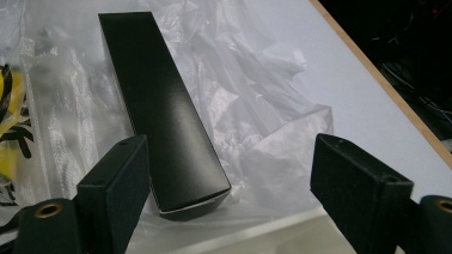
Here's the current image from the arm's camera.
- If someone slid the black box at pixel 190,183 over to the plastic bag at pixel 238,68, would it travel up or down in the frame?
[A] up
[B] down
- [A] up
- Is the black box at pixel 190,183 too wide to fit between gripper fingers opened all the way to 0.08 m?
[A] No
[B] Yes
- [A] No
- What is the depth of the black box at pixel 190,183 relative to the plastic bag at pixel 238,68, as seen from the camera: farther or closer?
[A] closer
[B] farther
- [A] closer
